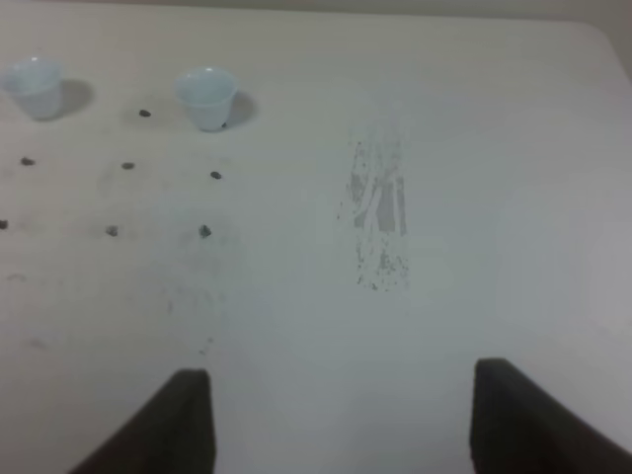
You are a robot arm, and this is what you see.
Input: Estimate the distance between the camera and pixel (x=297, y=305). (in centimetres) Don't use digits.
Output: forty-three centimetres
Input: Pixel (x=41, y=354) or pixel (x=171, y=70): which one is farther away from the camera?
Output: pixel (x=171, y=70)
Input: Depth-wise, pixel (x=316, y=40) or pixel (x=72, y=199): which comes first?
Output: pixel (x=72, y=199)
